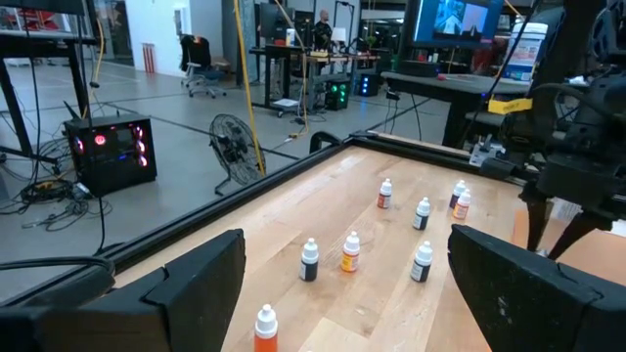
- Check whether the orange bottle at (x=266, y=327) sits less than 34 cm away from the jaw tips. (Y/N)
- Y
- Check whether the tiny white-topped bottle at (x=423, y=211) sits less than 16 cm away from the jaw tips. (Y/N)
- N
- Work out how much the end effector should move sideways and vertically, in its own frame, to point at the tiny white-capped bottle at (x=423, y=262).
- right 10.9 cm, then down 15.3 cm
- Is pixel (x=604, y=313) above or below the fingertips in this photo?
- below
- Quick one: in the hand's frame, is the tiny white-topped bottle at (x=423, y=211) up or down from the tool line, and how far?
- down 14.5 cm
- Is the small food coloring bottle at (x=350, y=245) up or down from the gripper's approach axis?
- down
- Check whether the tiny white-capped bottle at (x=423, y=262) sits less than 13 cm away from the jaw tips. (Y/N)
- N
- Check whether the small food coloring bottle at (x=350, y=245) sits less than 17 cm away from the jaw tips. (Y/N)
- N
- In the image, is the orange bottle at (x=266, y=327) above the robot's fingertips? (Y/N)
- N
